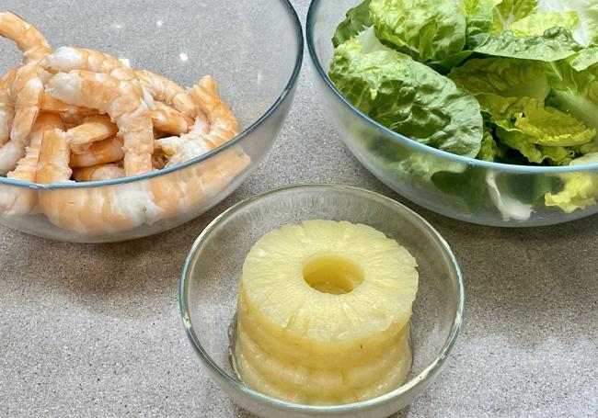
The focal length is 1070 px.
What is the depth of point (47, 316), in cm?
55.8
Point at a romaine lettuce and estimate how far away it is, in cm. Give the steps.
Pixel: (408, 96)
Opposite edges: (335, 56), (480, 139)
Apparent size = √((480 - 335)² + (139 - 56)²) = 167 px
True size ≈ 9.1 cm
Distance from the camera = focal length × true size / apparent size = 1070 × 9.1 / 167 = 58.3 cm
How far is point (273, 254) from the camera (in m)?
0.514
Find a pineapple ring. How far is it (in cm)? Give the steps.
Pixel: (322, 309)
Opposite edges: (241, 279), (414, 292)
Apparent size = √((414 - 241)² + (292 - 279)²) = 173 px
True size ≈ 8.0 cm
Distance from the camera = focal length × true size / apparent size = 1070 × 8.0 / 173 = 49.5 cm
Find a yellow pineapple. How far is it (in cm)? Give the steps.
Pixel: (326, 312)
Opposite edges: (276, 395), (375, 230)
Apparent size = √((375 - 276)² + (395 - 230)²) = 192 px
True size ≈ 8.9 cm
Distance from the camera = focal length × true size / apparent size = 1070 × 8.9 / 192 = 49.6 cm
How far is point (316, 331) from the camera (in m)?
0.477
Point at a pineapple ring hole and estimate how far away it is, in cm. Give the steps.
Pixel: (332, 274)
Opposite edges: (303, 271), (362, 277)
Apparent size = √((362 - 303)² + (277 - 271)²) = 59 px
True size ≈ 2.9 cm
Distance from the camera = focal length × true size / apparent size = 1070 × 2.9 / 59 = 52.6 cm
